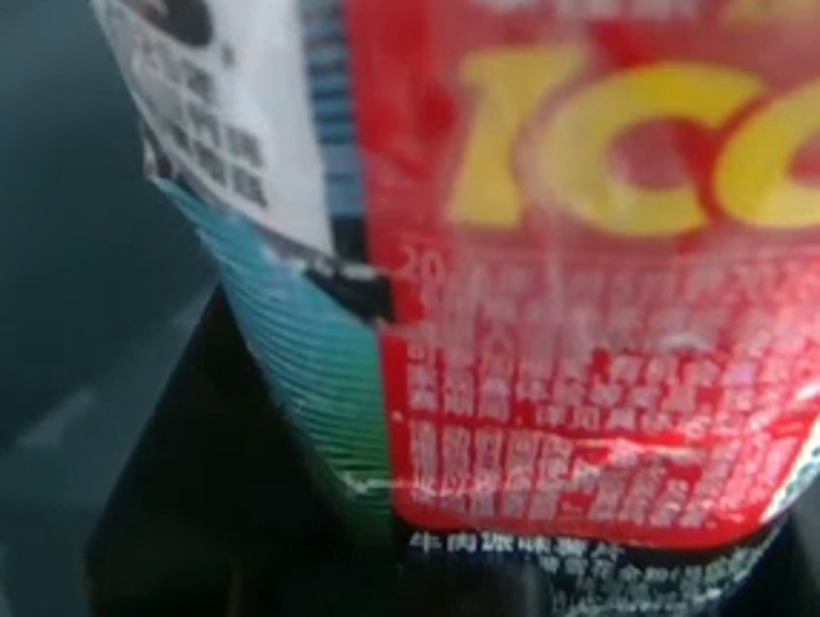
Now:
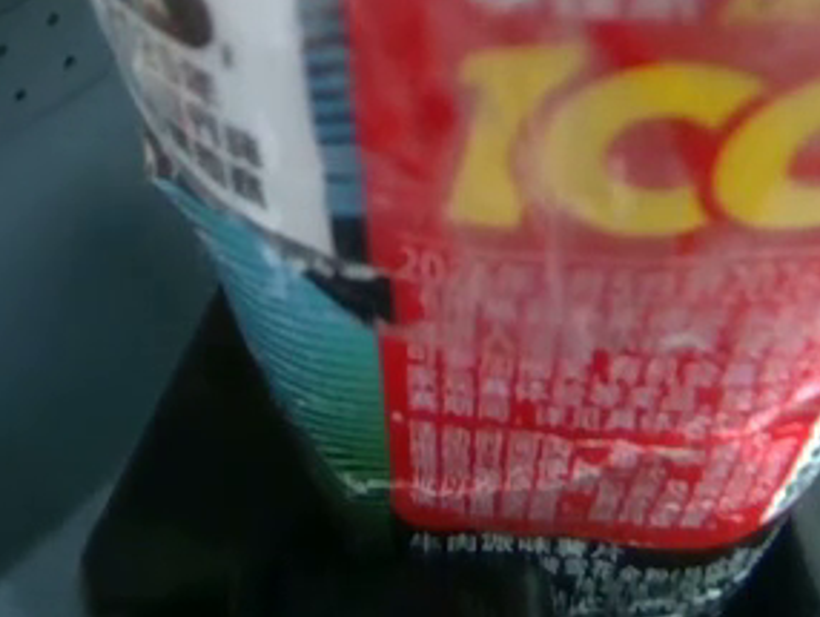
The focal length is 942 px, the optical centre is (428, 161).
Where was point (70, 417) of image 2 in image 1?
[58, 309]
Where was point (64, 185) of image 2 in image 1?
[55, 70]
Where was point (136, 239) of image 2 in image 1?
[131, 132]
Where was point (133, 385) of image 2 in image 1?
[126, 281]
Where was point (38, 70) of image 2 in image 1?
out of view
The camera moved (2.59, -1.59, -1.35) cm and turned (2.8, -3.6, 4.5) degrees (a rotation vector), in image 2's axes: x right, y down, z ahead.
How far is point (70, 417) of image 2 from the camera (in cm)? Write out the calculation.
In image 1: (58, 309)
Lens distortion: small
Without the rotation = (58, 309) rotated by (-2.8, 3.6, -4.5) degrees = (136, 379)
Disparity in x = 136 - 70 = 66 px
Pixels from centre = 136 - 428 = -292 px
Depth = (focal length * move right - pixels from centre * move ahead) / disparity = (942 * 2.59 - (-292) * (-1.35)) / 66 = (2439.78 - 394.2) / 66 = 2045.58 / 66 = 31.0 cm
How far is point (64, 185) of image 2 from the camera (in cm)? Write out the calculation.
In image 1: (55, 70)
Lens distortion: small
Without the rotation = (55, 70) rotated by (-2.8, 3.6, -4.5) degrees = (119, 144)
Disparity in x = 119 - 64 = 55 px
Pixels from centre = 119 - 428 = -309 px
Depth = (focal length * move right - pixels from centre * move ahead) / disparity = (942 * 2.59 - (-309) * (-1.35)) / 55 = (2439.78 - 417.15) / 55 = 2022.63 / 55 = 36.8 cm
